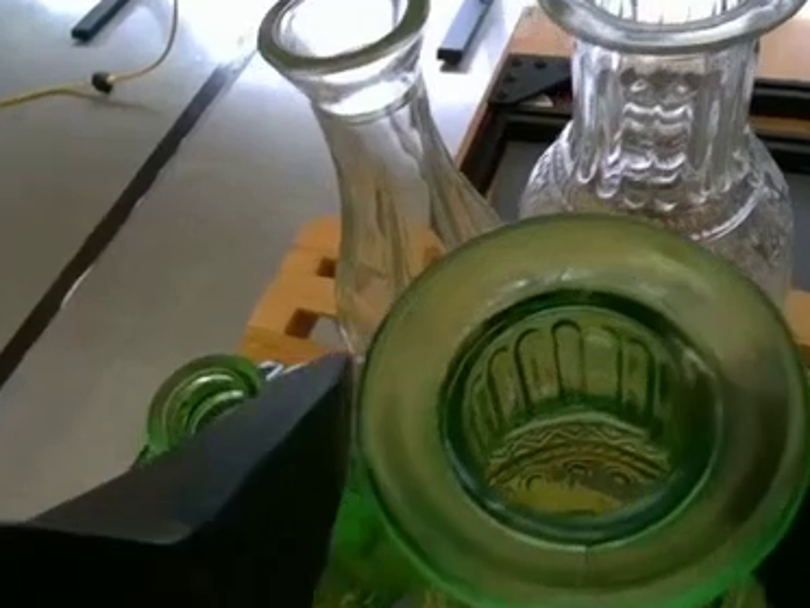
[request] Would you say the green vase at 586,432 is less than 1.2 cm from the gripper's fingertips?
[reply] Nope.
